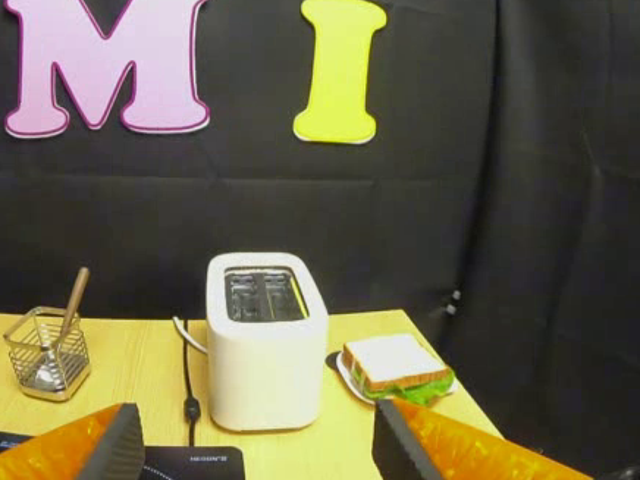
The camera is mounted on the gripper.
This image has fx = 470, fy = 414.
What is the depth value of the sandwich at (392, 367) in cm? 54.2 centimeters.
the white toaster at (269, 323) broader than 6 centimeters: Yes.
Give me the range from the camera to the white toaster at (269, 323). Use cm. 46.8 centimeters.
